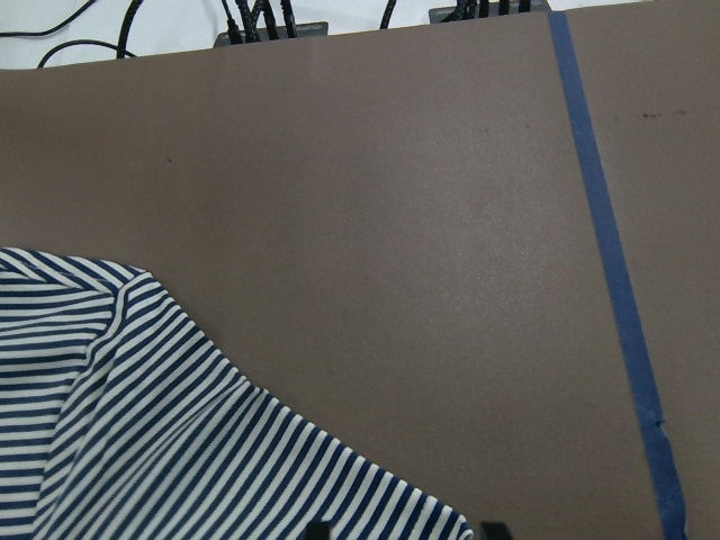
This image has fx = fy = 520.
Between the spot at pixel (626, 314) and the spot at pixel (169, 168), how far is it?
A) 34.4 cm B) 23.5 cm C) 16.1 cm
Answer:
B
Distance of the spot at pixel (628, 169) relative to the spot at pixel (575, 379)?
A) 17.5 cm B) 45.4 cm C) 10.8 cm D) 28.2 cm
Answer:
C
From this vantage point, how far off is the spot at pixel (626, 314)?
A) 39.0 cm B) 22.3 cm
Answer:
B
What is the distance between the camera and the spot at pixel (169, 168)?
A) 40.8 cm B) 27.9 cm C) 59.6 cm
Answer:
B
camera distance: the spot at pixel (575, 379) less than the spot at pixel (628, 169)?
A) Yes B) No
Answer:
A
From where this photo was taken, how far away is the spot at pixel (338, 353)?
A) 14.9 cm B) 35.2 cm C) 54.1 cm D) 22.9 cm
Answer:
D
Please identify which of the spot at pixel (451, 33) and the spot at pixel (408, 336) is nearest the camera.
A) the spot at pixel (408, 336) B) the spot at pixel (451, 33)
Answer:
A
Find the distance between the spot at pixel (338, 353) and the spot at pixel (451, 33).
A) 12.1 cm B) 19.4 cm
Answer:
B
